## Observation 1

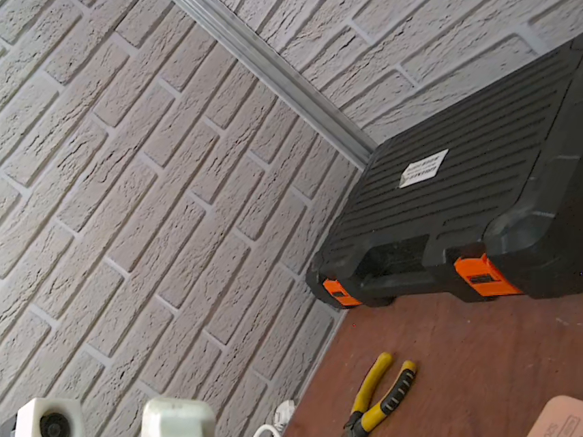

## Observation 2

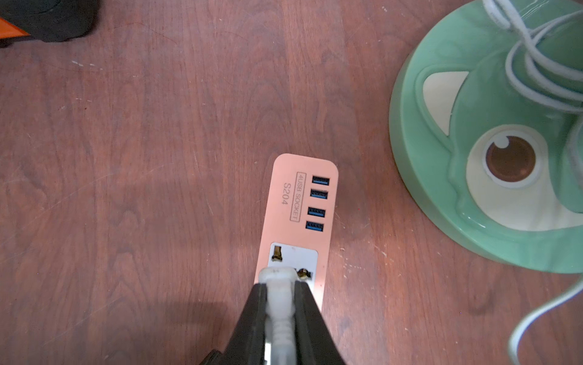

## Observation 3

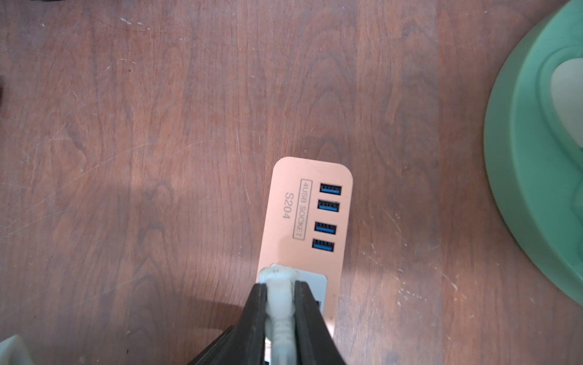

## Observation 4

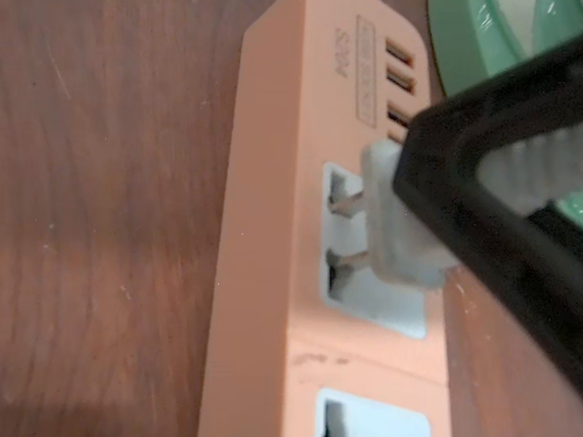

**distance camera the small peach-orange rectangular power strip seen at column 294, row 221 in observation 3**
15.7 cm

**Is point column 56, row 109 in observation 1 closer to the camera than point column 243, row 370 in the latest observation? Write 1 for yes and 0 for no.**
0

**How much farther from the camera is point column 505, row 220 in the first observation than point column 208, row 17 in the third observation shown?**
26.6 cm

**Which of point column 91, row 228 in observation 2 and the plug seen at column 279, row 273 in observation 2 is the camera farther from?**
point column 91, row 228 in observation 2

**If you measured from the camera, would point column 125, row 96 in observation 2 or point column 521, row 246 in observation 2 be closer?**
point column 521, row 246 in observation 2

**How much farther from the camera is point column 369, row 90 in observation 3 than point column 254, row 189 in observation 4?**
2.9 cm

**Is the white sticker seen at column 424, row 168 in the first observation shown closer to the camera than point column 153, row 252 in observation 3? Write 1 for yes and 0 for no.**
0

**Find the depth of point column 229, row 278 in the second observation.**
17.7 cm

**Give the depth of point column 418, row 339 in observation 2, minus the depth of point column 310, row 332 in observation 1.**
-59.8 cm

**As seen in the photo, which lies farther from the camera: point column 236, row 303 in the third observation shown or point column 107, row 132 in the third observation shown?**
point column 107, row 132 in the third observation shown

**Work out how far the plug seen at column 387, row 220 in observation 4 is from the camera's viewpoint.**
11.3 cm

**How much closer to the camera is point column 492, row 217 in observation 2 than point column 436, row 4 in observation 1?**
47.8 cm

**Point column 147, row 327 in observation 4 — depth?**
11.4 cm

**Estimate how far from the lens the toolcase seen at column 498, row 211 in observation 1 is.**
47.5 cm

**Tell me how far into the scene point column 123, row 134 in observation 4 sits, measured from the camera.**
12.4 cm

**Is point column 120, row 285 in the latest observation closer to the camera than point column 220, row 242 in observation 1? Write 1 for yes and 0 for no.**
1

